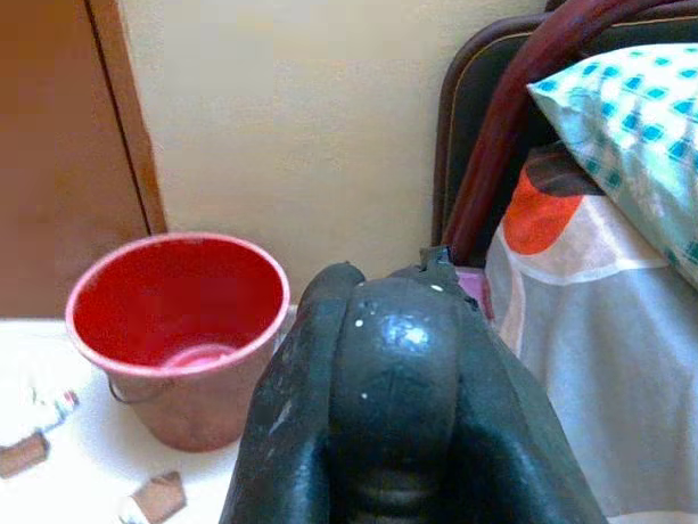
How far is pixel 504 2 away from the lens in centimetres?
53.9

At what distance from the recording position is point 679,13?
462 millimetres

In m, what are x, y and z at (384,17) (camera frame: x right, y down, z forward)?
(0.043, -0.297, 0.553)

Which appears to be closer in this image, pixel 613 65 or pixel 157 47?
pixel 613 65

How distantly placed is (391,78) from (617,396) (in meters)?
0.449

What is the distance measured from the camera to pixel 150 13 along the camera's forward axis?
1.793 feet

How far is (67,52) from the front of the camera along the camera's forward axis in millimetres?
575

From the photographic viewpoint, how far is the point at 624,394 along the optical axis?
37.2 centimetres

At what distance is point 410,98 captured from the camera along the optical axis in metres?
0.623

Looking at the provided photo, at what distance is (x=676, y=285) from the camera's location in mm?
358

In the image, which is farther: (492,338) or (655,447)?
(655,447)

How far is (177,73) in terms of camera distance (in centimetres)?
59.5

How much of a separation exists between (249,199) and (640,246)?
0.542 m

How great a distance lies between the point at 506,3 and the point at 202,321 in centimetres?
67.1

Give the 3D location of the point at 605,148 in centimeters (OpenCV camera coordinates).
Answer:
(23.5, -10.4, 42.0)

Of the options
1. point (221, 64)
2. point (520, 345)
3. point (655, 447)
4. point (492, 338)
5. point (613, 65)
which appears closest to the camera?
point (492, 338)

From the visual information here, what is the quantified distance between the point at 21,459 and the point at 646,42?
39.60 inches

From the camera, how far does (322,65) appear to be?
1.938ft

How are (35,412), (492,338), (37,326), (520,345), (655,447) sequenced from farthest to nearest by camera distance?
(37,326), (35,412), (520,345), (655,447), (492,338)

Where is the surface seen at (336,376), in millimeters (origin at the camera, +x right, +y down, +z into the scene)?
(-2, 15, 59)

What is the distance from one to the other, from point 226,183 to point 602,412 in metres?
0.577

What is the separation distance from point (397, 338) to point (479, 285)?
59.3cm

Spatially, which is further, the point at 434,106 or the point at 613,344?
the point at 434,106
